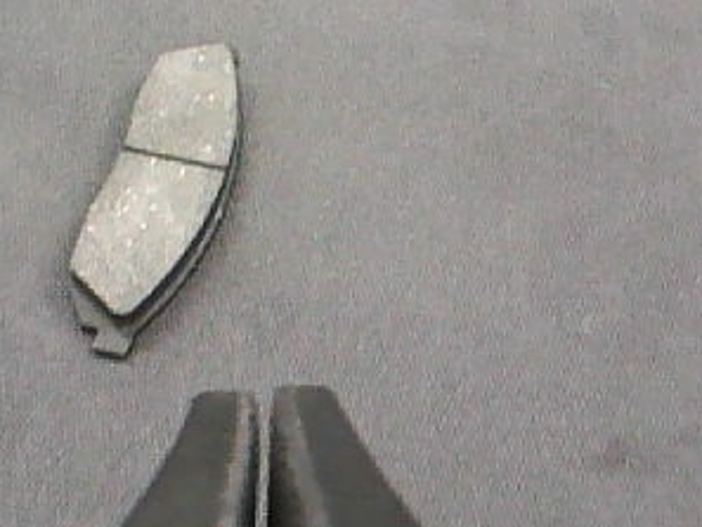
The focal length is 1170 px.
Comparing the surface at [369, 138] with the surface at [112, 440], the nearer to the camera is the surface at [112, 440].
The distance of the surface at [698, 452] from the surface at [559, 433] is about 38 mm.
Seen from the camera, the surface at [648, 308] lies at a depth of 357 mm.
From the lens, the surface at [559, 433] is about 332 mm away.
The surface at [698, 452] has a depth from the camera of 334 mm.
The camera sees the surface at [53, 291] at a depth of 336 mm.
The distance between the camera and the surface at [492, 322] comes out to 347 mm.
